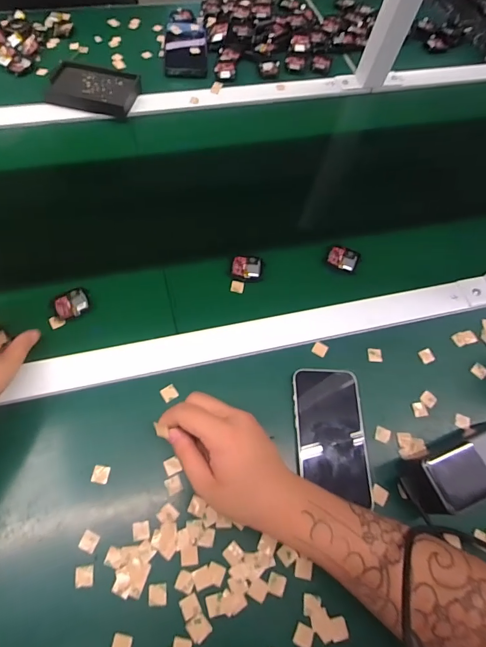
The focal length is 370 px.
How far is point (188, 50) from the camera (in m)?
0.687
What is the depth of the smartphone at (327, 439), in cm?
39.9
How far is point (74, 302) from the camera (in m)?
0.446
